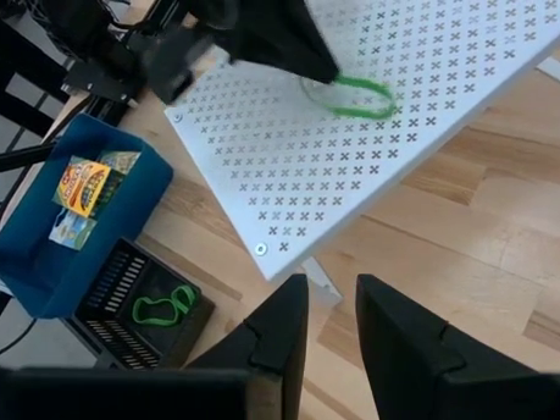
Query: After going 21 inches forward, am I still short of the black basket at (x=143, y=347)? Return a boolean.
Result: False
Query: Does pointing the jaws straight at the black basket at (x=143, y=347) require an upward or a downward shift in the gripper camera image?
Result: Go down.
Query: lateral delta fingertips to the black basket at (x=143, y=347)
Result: 7 inches to the left, more or less.
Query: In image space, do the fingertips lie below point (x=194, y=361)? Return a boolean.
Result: False.
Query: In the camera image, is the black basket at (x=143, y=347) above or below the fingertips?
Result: In the camera image, the black basket at (x=143, y=347) is below the fingertips.
